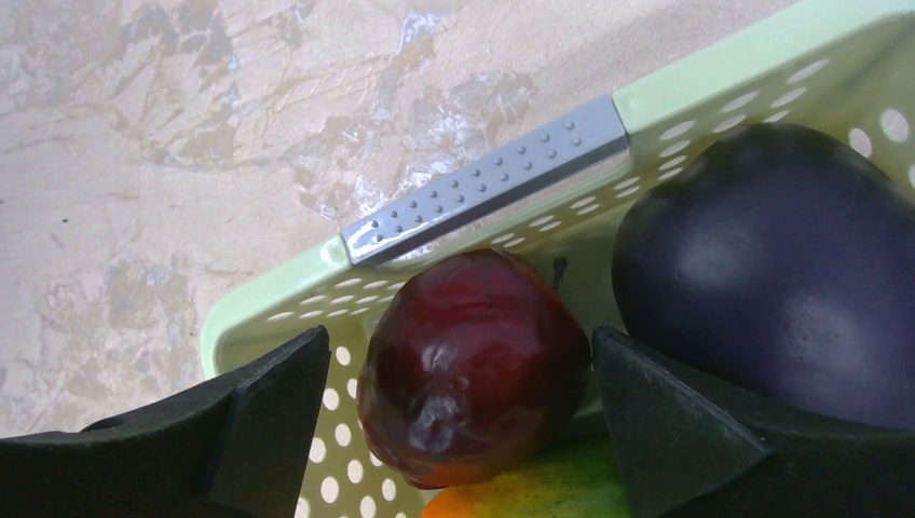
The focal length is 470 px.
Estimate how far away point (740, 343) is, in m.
0.111
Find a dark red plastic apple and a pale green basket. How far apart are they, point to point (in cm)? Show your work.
Dark red plastic apple: at (466, 324), depth ≈ 13.2 cm
Pale green basket: at (270, 324), depth ≈ 15.8 cm
Gap across the image ≈ 6.7 cm
Depth gap = 15.8 - 13.2 = 2.6 cm
Straight-line distance = sqrt(gap across the image^2 + depth gap^2) = sqrt(6.7^2 + 2.6^2) = 7.2 cm
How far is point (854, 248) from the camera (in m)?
0.103
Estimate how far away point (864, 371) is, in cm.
10.5
